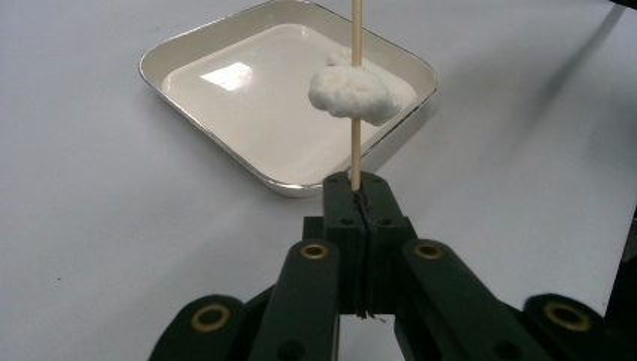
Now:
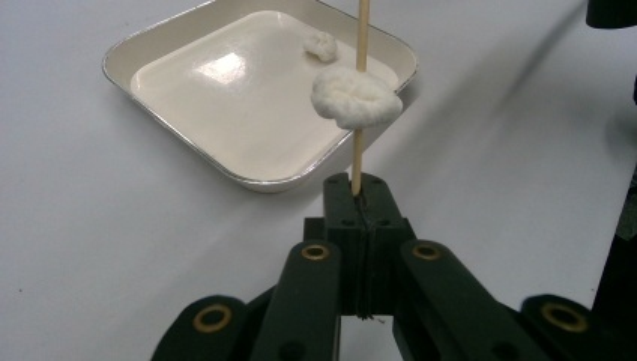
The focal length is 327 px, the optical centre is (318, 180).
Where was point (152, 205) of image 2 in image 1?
[185, 202]
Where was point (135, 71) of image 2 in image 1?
[168, 74]
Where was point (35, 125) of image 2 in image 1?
[70, 120]
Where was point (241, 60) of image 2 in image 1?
[266, 69]
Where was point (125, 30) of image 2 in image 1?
[155, 35]
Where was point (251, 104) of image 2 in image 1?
[278, 111]
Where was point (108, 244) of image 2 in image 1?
[143, 238]
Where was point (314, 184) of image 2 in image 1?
hidden
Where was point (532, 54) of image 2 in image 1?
[541, 79]
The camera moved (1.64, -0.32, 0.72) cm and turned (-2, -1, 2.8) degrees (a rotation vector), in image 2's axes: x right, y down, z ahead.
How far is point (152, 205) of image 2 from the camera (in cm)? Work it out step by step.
In image 1: (185, 202)
Lens distortion: small
With the camera's turn undone = (185, 202) rotated by (2, 1, -2.8) degrees = (193, 197)
Shift in x = 193 - 152 = 41 px
Pixels from centre = 193 - 318 = -125 px
Depth = (focal length * move right - pixels from centre * move ahead) / shift = (327 * 1.64 - (-125) * 0.72) / 41 = (536.28 - (-90)) / 41 = 626.28 / 41 = 15.3 cm
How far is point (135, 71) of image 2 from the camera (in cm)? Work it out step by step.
In image 1: (168, 74)
Lens distortion: small
With the camera's turn undone = (168, 74) rotated by (2, 1, -2.8) degrees = (168, 70)
Shift in x = 168 - 135 = 33 px
Pixels from centre = 168 - 318 = -150 px
Depth = (focal length * move right - pixels from centre * move ahead) / shift = (327 * 1.64 - (-150) * 0.72) / 33 = (536.28 - (-108)) / 33 = 644.28 / 33 = 19.5 cm
